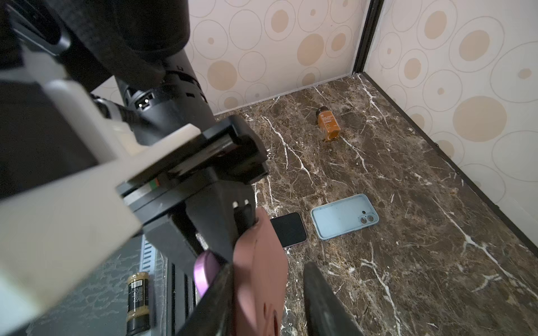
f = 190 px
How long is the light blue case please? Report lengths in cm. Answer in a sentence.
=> The longest measurement of the light blue case is around 15.2 centimeters.
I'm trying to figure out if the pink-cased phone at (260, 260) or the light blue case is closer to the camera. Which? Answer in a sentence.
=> Of the light blue case and the pink-cased phone at (260, 260), the one nearer the lens is the pink-cased phone.
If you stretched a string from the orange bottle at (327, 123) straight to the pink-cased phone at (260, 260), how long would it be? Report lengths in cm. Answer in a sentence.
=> From the orange bottle at (327, 123) to the pink-cased phone at (260, 260) it is 53.5 centimeters.
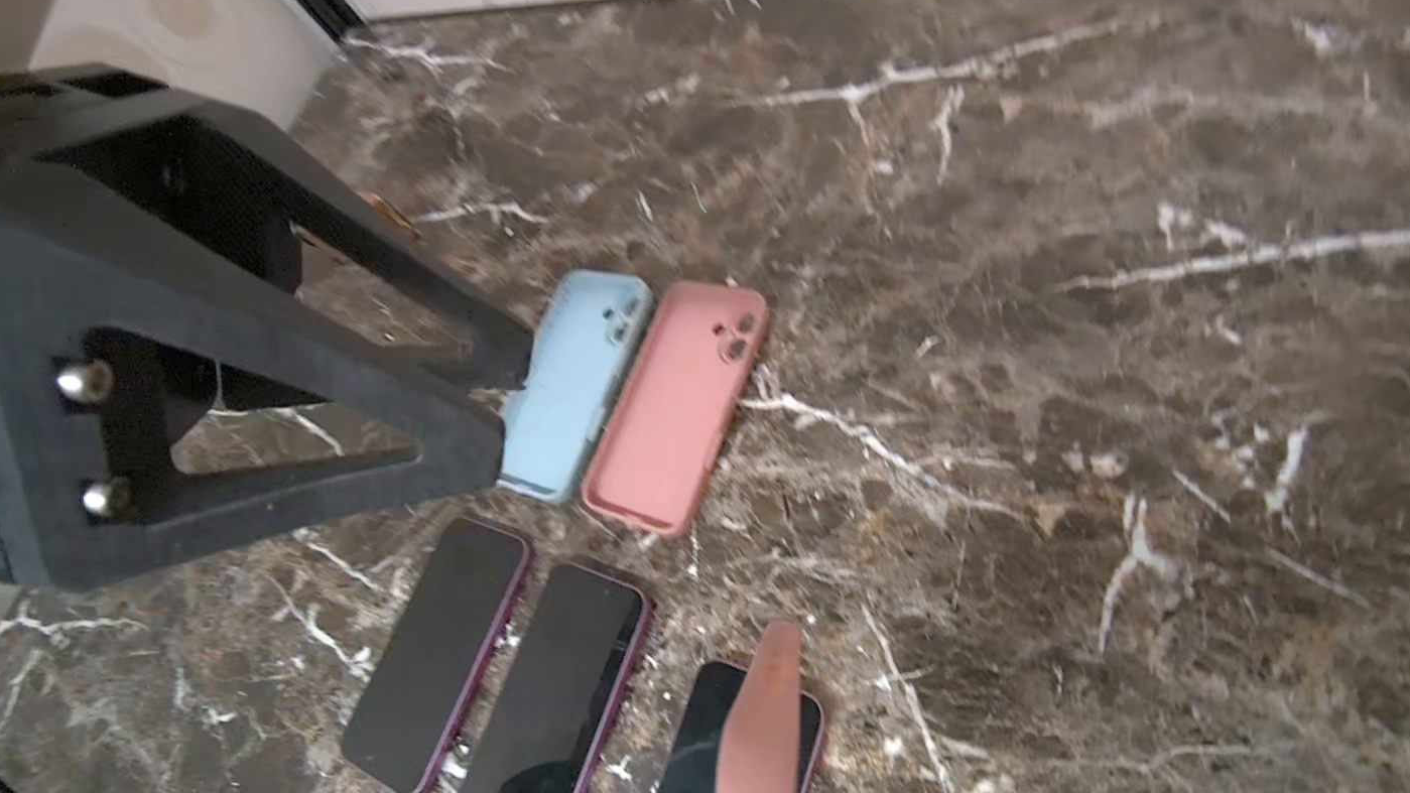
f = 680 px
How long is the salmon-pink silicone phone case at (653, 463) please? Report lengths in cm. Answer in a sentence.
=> The longest measurement of the salmon-pink silicone phone case at (653, 463) is around 15.1 centimeters.
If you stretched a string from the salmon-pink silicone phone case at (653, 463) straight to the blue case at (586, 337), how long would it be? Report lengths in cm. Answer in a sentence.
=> From the salmon-pink silicone phone case at (653, 463) to the blue case at (586, 337) it is 11.1 centimeters.
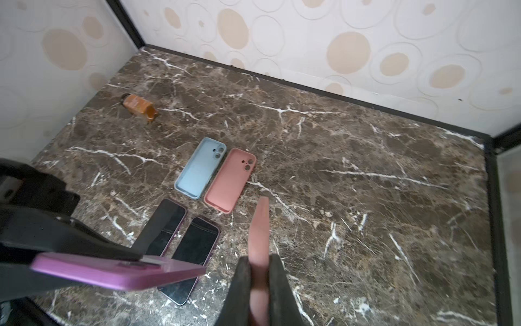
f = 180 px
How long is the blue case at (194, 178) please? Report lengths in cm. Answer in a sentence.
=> The longest measurement of the blue case at (194, 178) is around 15.1 centimeters.
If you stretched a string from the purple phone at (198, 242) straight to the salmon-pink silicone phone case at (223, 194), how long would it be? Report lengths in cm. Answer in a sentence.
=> From the purple phone at (198, 242) to the salmon-pink silicone phone case at (223, 194) it is 11.0 centimeters.
